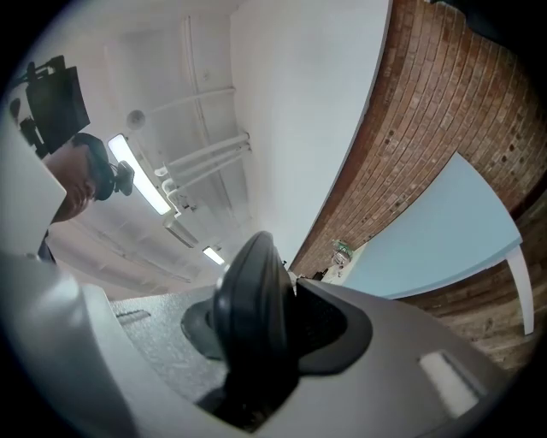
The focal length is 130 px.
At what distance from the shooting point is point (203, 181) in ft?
6.399

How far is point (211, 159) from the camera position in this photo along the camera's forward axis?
1.458m

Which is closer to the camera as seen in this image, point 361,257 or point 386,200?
point 386,200

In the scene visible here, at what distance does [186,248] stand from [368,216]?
11.717 feet

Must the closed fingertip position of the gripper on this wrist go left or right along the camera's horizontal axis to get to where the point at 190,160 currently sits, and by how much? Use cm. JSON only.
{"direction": "left", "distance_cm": 98.8}

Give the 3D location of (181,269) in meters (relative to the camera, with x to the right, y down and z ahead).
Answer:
(-2.713, 1.551, 3.058)

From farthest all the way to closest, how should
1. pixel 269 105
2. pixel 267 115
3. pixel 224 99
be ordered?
pixel 224 99 → pixel 267 115 → pixel 269 105

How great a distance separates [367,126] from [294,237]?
1861mm

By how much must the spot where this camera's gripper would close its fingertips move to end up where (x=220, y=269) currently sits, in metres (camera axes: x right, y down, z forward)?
(-2.041, 1.942, 4.155)

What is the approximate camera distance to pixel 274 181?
1.755 metres

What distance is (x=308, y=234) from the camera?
6.835 feet

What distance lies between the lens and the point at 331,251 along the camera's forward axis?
1865 millimetres

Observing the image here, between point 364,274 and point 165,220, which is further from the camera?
point 165,220

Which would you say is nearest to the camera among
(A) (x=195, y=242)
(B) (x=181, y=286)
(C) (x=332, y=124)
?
(C) (x=332, y=124)

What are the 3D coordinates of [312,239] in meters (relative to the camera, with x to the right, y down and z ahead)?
(0.581, 0.402, 2.069)

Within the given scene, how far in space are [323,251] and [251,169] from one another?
1.801 meters

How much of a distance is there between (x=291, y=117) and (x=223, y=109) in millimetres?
1079

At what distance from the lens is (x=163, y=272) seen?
2.630 meters

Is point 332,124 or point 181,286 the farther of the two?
point 181,286

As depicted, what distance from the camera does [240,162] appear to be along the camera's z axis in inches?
85.12

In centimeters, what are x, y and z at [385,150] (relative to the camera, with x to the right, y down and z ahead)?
(76.7, -45.2, 71.0)

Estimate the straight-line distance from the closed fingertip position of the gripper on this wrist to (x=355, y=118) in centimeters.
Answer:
99.9

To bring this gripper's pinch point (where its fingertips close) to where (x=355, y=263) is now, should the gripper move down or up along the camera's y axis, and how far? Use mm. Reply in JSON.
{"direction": "down", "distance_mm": 437}

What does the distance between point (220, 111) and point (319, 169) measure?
1.517 m

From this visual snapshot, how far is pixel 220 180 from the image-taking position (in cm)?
213.1

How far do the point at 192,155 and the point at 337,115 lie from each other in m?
1.478

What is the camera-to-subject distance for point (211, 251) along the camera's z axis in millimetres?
2846
